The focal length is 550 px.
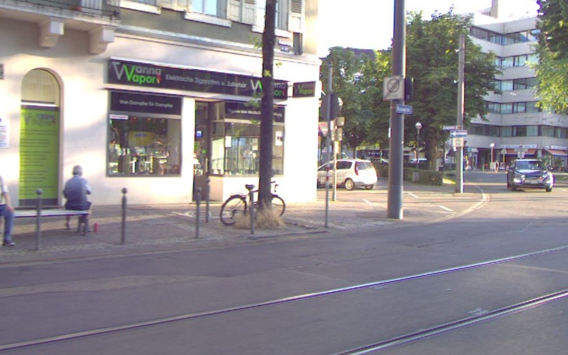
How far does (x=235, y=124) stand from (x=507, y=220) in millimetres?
9861

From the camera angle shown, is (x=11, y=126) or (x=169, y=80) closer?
(x=11, y=126)

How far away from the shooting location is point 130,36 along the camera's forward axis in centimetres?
1409

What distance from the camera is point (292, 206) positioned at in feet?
50.4

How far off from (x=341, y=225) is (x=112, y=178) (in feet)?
19.6

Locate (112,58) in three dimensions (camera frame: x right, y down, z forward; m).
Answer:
(-4.39, -2.93, 13.64)

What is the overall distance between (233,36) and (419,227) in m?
7.73

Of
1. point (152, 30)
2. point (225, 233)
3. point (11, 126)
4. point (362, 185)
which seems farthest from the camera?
point (362, 185)

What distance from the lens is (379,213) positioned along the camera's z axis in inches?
588

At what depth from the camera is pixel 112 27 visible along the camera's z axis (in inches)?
537

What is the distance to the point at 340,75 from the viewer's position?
107 feet

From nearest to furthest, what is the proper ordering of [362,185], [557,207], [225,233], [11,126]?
1. [225,233]
2. [11,126]
3. [557,207]
4. [362,185]

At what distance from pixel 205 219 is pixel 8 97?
17.6ft

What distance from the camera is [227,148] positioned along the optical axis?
17294mm

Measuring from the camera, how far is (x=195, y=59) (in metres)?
15.4

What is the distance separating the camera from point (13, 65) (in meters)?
12.2

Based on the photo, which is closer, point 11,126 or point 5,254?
point 5,254

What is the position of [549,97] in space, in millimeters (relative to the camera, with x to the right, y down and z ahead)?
(33194, -9867, 74828)

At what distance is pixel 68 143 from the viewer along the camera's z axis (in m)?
13.2

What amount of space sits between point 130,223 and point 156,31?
5980 millimetres

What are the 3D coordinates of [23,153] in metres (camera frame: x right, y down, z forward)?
(-6.31, -0.55, 12.74)

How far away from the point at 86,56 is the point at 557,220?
12339 mm

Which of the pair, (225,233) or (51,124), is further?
(51,124)
